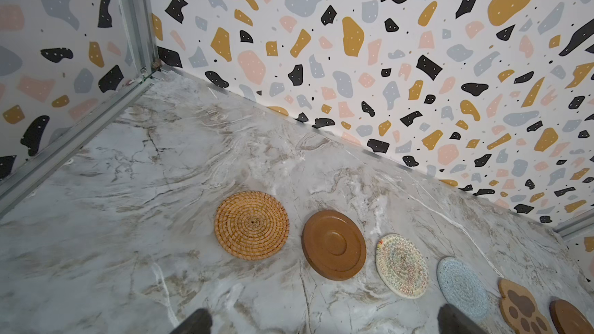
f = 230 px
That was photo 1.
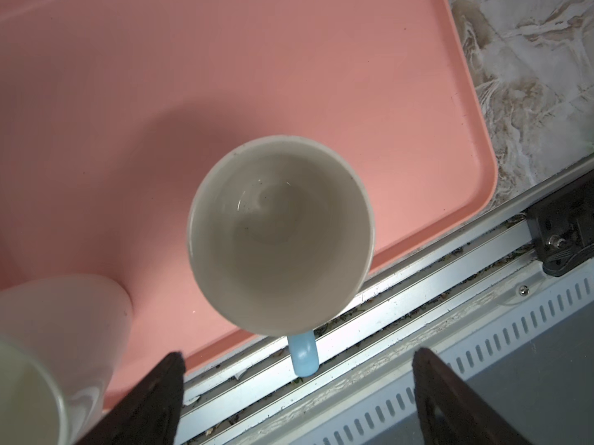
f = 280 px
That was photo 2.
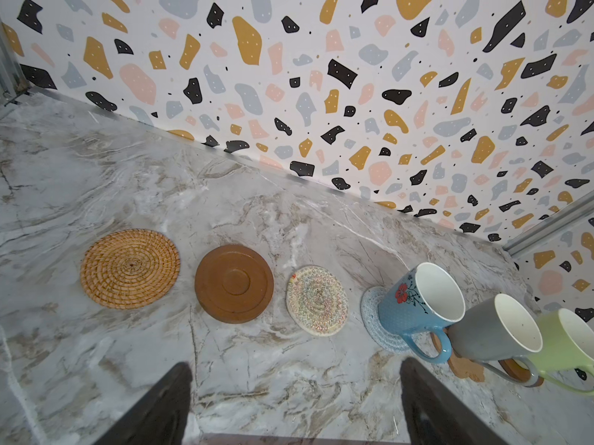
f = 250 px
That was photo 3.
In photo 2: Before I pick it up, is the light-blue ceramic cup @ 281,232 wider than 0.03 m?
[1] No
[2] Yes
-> 2
